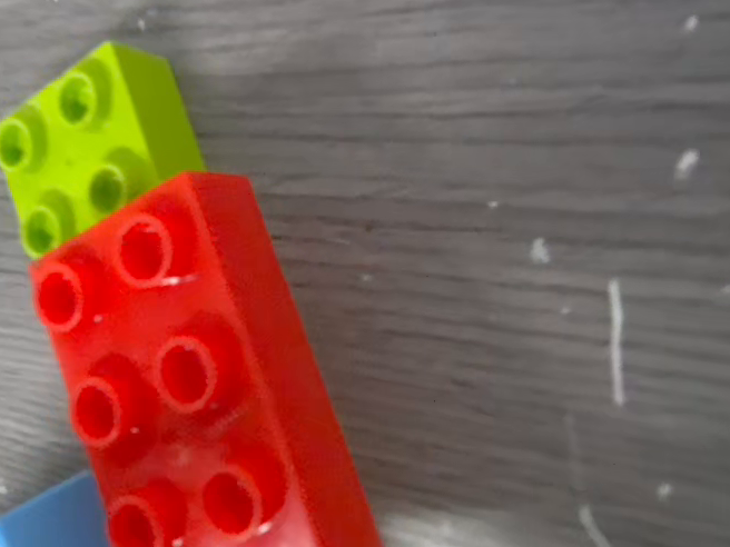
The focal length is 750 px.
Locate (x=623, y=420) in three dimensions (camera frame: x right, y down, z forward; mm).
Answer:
(36, 20, 121)

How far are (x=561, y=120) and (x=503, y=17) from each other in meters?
0.017

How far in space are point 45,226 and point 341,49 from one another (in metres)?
0.060

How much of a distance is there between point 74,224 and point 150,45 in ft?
0.129

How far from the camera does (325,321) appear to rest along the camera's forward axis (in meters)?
0.135

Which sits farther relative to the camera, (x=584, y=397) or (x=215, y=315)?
(x=584, y=397)

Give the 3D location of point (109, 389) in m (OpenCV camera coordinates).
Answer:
(-0.036, 0.015, 0.099)

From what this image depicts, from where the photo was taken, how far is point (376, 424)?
0.133 metres

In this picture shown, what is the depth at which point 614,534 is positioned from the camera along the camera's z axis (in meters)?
0.122

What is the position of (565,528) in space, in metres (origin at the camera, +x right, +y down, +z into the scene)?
(0.029, 0.036, 0.124)

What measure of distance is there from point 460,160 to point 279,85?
3.4 centimetres

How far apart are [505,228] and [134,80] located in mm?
65

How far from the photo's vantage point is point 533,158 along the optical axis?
4.82 inches

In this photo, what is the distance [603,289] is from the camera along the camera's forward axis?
0.396 ft

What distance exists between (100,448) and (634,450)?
3.07 inches

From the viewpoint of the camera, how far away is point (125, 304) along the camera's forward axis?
0.345 feet

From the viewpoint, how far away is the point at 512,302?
12.5 centimetres

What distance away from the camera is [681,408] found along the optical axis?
0.389 feet

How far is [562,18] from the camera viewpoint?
0.120 meters
